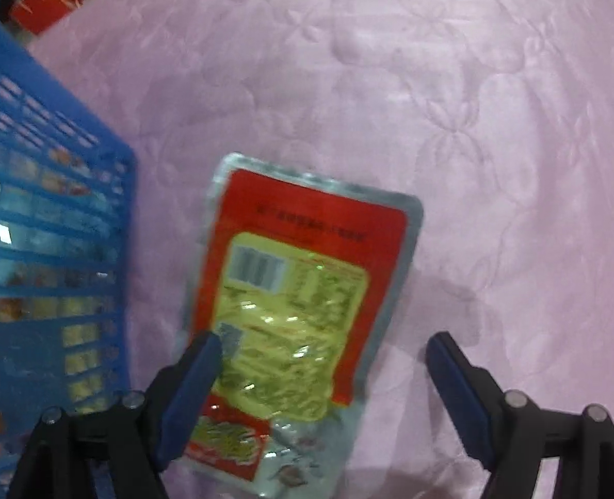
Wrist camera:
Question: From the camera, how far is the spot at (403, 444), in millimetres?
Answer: 125 mm.

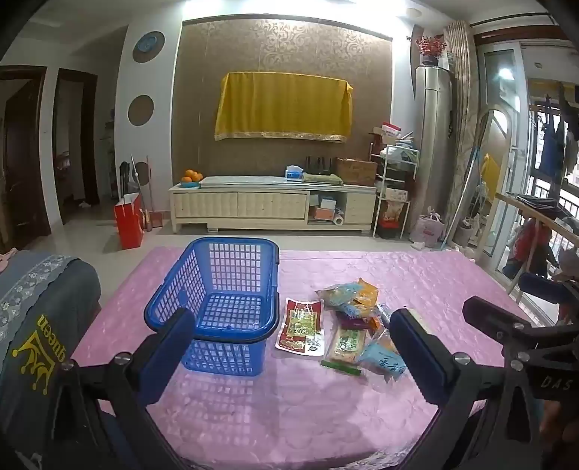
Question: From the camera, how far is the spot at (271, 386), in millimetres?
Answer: 292 mm.

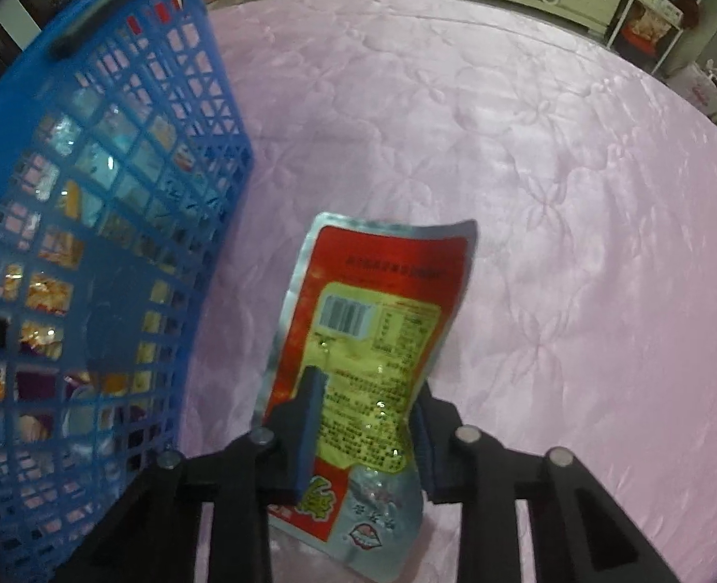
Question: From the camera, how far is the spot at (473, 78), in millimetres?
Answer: 176 mm.

